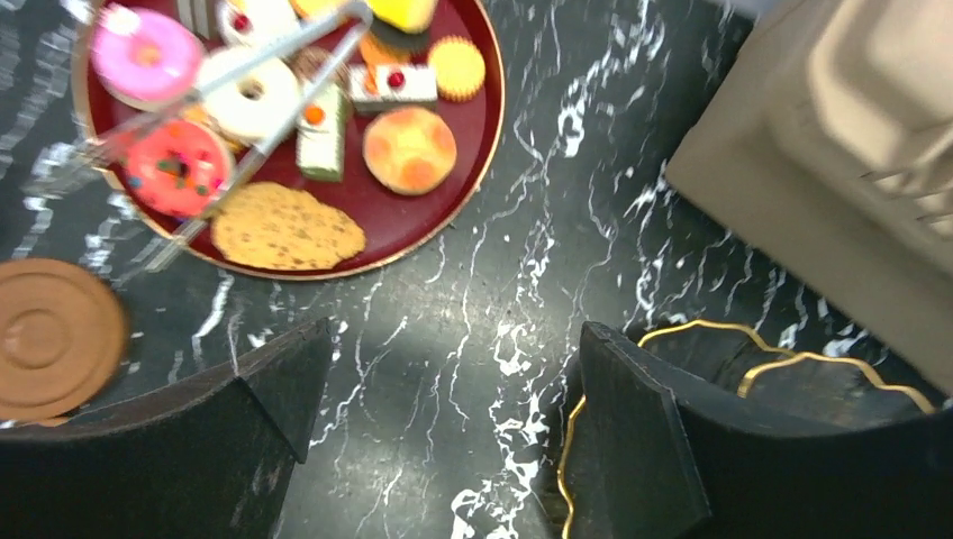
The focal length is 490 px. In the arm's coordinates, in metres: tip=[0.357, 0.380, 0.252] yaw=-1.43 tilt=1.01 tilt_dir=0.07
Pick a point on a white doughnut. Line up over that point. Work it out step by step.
White doughnut: pixel (250, 118)
Where the gripper would land: (428, 338)
Offset right in the image ≈ -0.125 m
Offset up in the image ≈ 0.151 m
Image right, in the arm's axes = (cos(yaw), sin(yaw)) = (cos(-1.43), sin(-1.43)) = (0.140, -0.990)
Image up, in the arm's axes = (-sin(yaw), cos(yaw)) = (0.990, 0.140)
Move = offset right * image right + offset up * image up = -0.125 * (0.140, -0.990) + 0.151 * (0.990, 0.140) = (0.132, 0.145) m
Target = tip + move = (0.357, 0.380) + (0.132, 0.145) = (0.489, 0.525) m
Distance to move = sqrt(0.132^2 + 0.145^2) = 0.196 m
Lined up before moving (within 0.02 m)? 0.196 >= 0.02, so no
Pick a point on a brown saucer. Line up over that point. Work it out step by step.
Brown saucer: pixel (64, 331)
Where the gripper would land: (428, 338)
Offset right in the image ≈ -0.250 m
Offset up in the image ≈ 0.005 m
Image right, in the arm's axes = (cos(yaw), sin(yaw)) = (cos(-1.43), sin(-1.43)) = (0.140, -0.990)
Image up, in the arm's axes = (-sin(yaw), cos(yaw)) = (0.990, 0.140)
Move = offset right * image right + offset up * image up = -0.250 * (0.140, -0.990) + 0.005 * (0.990, 0.140) = (-0.030, 0.248) m
Target = tip + move = (0.357, 0.380) + (-0.030, 0.248) = (0.327, 0.628) m
Distance to move = sqrt((-0.030)^2 + 0.248^2) = 0.250 m
Lined up before moving (within 0.02 m)? 0.250 >= 0.02, so no
